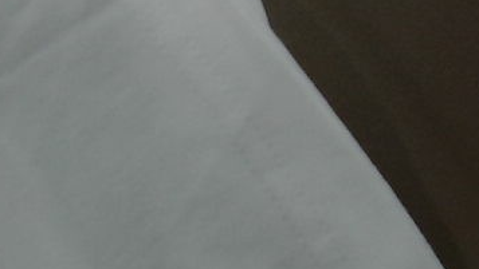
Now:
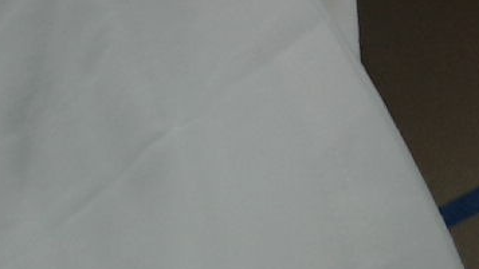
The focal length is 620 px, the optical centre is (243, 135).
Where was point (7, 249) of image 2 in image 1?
out of view
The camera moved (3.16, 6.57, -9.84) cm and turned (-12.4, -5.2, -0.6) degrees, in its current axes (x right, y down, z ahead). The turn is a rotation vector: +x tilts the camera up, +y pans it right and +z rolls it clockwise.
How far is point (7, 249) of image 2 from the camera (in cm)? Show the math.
In image 1: out of view, so can't triangulate
Depth ≈ 25.5 cm
